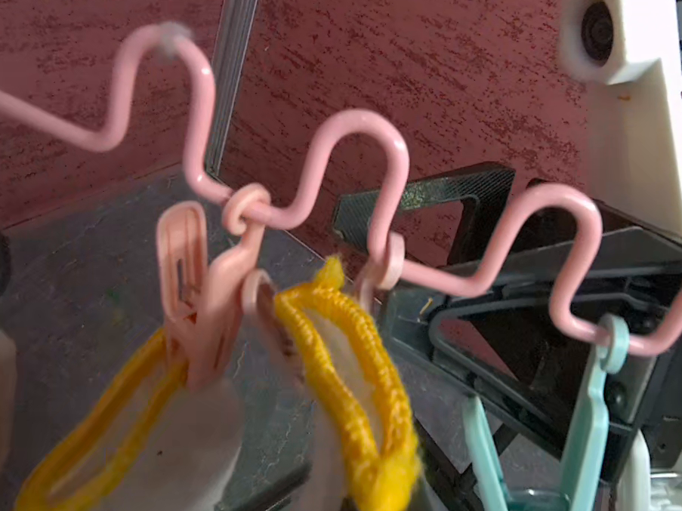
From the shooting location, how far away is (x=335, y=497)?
95mm

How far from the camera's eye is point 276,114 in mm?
777

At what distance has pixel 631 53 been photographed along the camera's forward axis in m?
0.143

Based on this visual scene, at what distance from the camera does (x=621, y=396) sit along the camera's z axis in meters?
0.137

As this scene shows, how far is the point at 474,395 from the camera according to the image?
0.141m

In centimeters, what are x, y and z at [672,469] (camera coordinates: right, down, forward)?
(10.2, 6.0, 15.4)

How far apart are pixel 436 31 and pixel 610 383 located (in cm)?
54.2

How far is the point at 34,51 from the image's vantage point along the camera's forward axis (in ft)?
1.728

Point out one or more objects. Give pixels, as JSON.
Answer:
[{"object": "pink clothespin", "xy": [198, 297]}]

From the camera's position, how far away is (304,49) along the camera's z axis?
70.5cm

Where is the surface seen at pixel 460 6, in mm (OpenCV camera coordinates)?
(143, -278, 568)

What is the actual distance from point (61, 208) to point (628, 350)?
690 mm

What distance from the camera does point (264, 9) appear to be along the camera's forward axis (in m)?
0.714

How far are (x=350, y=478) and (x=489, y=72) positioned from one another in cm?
58.0

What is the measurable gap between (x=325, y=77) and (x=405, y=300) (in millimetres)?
628
